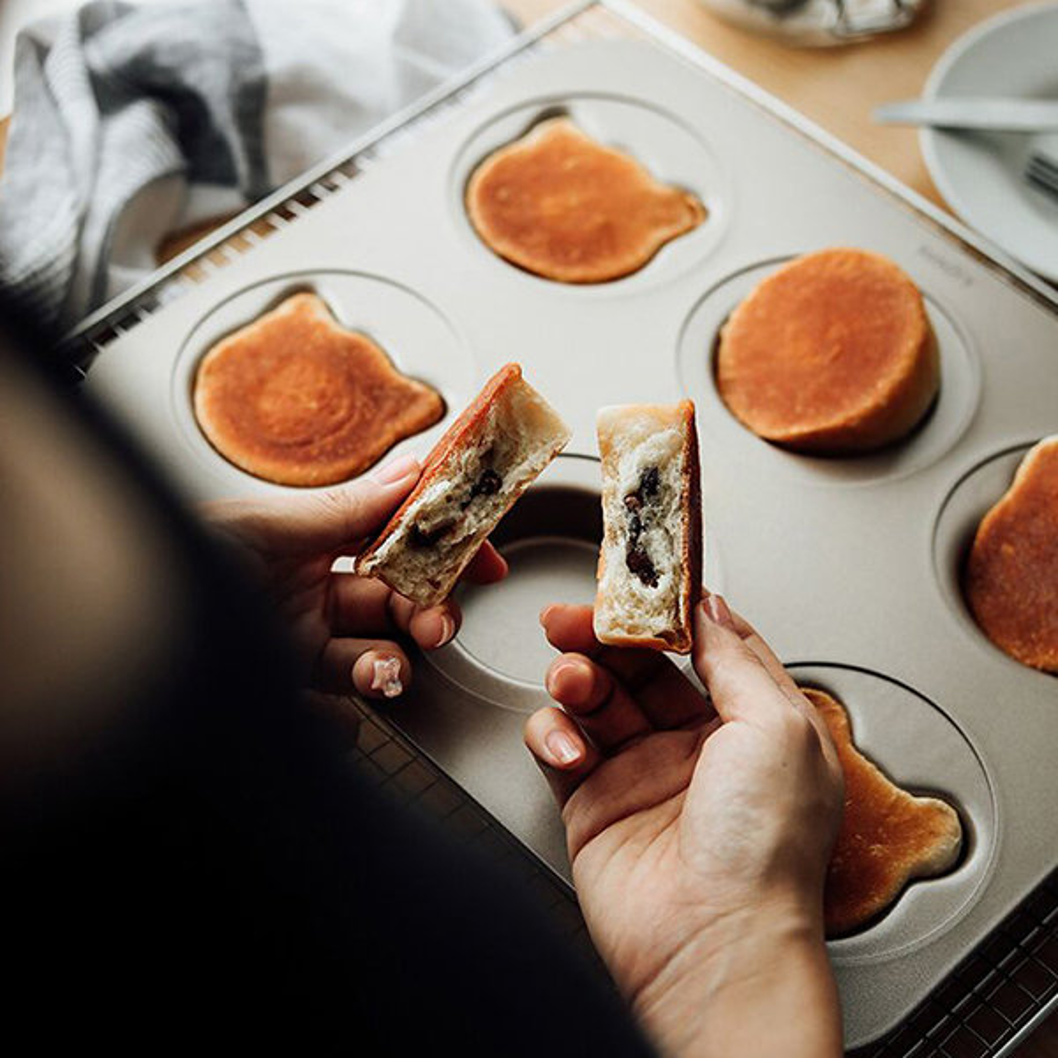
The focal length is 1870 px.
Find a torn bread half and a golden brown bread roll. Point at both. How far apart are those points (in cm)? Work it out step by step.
Torn bread half: pixel (649, 526), depth ≈ 54.5 cm
Golden brown bread roll: pixel (305, 397), depth ≈ 62.8 cm
Gap in the image plane ≈ 11.9 cm
Depth gap = 62.8 - 54.5 = 8.3 cm
Straight-line distance = sqrt(gap in the image plane^2 + depth gap^2) = sqrt(11.9^2 + 8.3^2) = 14.5 cm
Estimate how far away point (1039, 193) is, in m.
0.705
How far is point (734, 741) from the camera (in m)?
0.515
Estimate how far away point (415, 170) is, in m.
0.681
